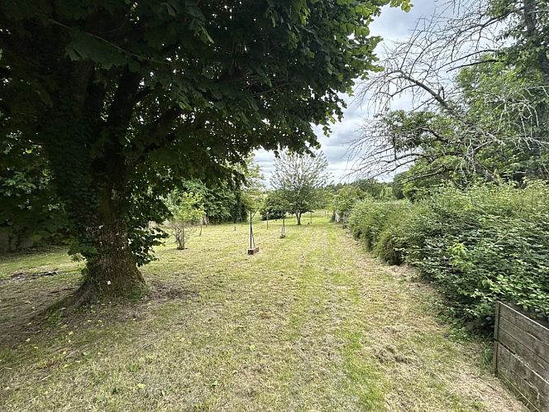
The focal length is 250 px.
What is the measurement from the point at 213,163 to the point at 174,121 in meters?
0.87

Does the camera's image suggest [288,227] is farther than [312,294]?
Yes

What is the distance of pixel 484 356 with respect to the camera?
2303 millimetres

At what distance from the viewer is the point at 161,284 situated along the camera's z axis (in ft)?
15.6

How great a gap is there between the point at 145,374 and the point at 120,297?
6.10ft

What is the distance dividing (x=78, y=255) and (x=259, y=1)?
12.3ft

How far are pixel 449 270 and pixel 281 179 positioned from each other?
1642cm

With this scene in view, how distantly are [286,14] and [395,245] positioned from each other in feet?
17.3

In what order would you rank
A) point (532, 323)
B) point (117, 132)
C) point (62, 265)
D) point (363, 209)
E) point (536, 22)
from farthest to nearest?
point (363, 209), point (62, 265), point (536, 22), point (117, 132), point (532, 323)

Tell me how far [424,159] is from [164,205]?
595 centimetres

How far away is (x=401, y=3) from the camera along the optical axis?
259cm

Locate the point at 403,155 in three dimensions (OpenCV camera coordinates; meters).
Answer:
(3.01, -1.18, 5.69)

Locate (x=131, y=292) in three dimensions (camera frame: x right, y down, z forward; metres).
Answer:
(-2.18, 1.32, 3.80)

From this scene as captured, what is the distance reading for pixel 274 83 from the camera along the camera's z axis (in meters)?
3.33

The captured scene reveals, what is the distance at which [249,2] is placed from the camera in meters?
2.16

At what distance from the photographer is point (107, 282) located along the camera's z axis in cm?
362

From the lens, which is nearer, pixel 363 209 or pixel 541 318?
pixel 541 318

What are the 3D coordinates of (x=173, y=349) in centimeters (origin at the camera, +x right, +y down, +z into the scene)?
(-105, 150, 259)

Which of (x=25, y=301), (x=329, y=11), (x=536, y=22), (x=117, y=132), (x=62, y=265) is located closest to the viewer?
(x=329, y=11)

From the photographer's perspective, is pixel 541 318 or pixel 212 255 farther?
pixel 212 255

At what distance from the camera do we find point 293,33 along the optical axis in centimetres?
211

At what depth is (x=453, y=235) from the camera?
365cm

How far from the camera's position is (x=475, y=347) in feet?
8.20
